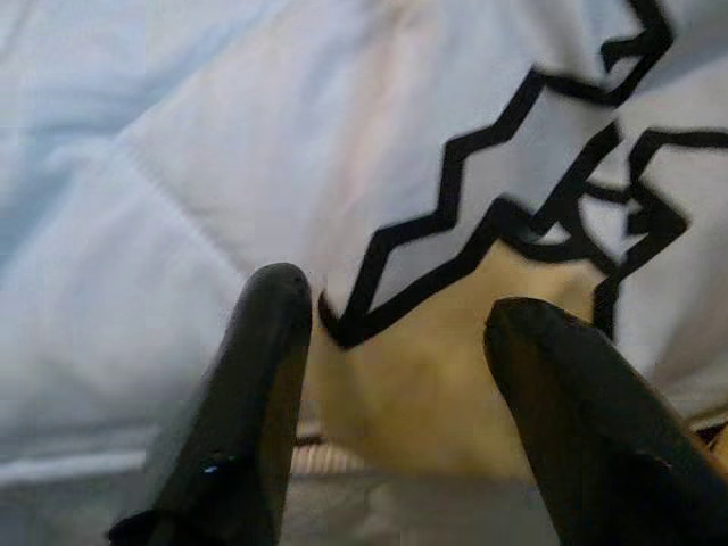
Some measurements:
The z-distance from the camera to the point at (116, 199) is 13.7 centimetres.
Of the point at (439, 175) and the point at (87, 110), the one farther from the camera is the point at (87, 110).
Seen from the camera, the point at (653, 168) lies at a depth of 12.4 centimetres.
